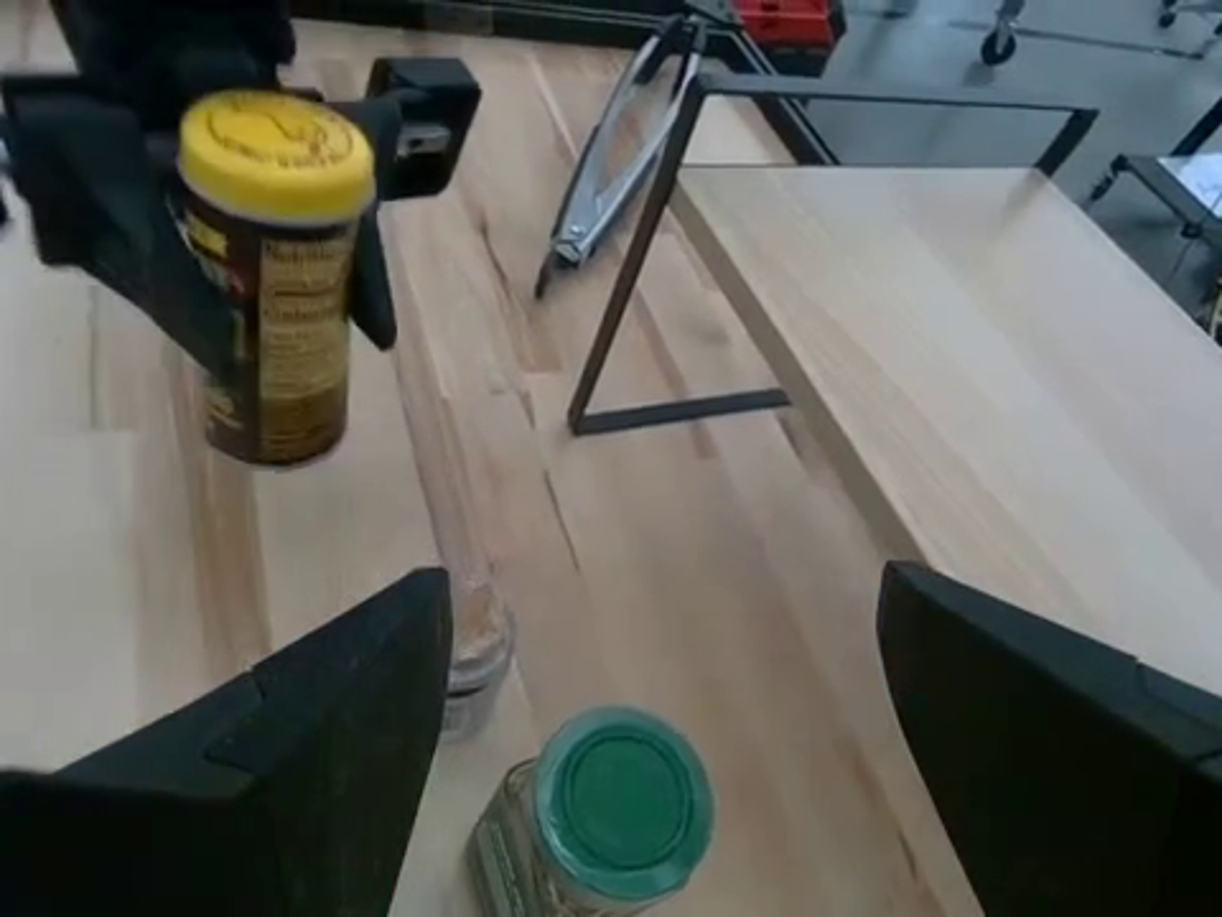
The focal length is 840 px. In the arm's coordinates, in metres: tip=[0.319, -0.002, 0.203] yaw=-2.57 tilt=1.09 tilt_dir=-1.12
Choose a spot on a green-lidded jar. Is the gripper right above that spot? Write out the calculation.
Green-lidded jar: pixel (591, 831)
Spot straight below the gripper: (529, 844)
Offset right in the image ~ 0.014 m
Offset up in the image ~ 0.003 m
Image right, in the arm's axes = (cos(yaw), sin(yaw)) = (cos(-2.57), sin(-2.57)) = (-0.841, -0.541)
Image up, in the arm's axes = (-sin(yaw), cos(yaw)) = (0.541, -0.841)
Move = offset right * image right + offset up * image up = 0.014 * (-0.841, -0.541) + 0.003 * (0.541, -0.841) = (-0.010, -0.010) m
Goal = tip + move = (0.319, -0.002) + (-0.010, -0.010) = (0.309, -0.012) m
Distance to move = sqrt((-0.010)**2 + (-0.010)**2) = 0.014 m
Lined up (within 0.02 m)? 0.014 < 0.02, so yes
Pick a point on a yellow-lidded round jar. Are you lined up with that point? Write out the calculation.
Yellow-lidded round jar: pixel (276, 156)
Spot straight below the gripper: (529, 844)
Offset right in the image ~ -0.088 m
Offset up in the image ~ 0.142 m
Image right, in the arm's axes = (cos(yaw), sin(yaw)) = (cos(-2.57), sin(-2.57)) = (-0.841, -0.541)
Image up, in the arm's axes = (-sin(yaw), cos(yaw)) = (0.541, -0.841)
Move = offset right * image right + offset up * image up = -0.088 * (-0.841, -0.541) + 0.142 * (0.541, -0.841) = (0.151, -0.072) m
Goal = tip + move = (0.319, -0.002) + (0.151, -0.072) = (0.470, -0.074) m
Distance to move = sqrt(0.151**2 + (-0.072)**2) = 0.167 m
Lined up (within 0.02 m)? 0.167 >= 0.02, so no
